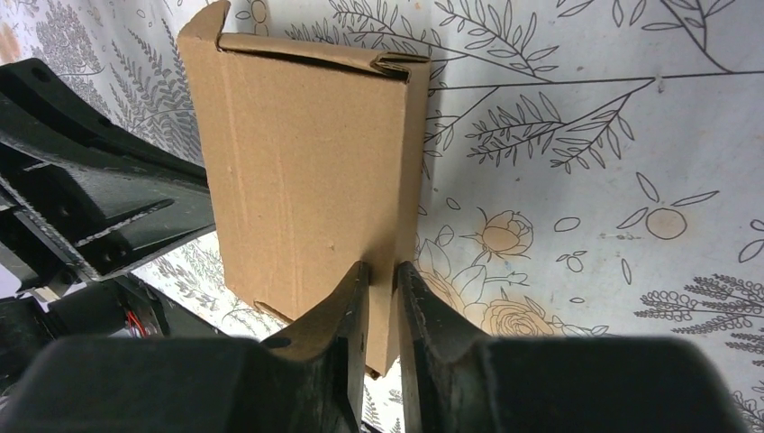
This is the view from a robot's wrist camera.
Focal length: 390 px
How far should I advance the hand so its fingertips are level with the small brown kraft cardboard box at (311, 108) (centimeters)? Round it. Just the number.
3
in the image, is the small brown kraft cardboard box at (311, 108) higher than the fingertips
yes
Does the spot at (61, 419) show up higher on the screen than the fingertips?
no
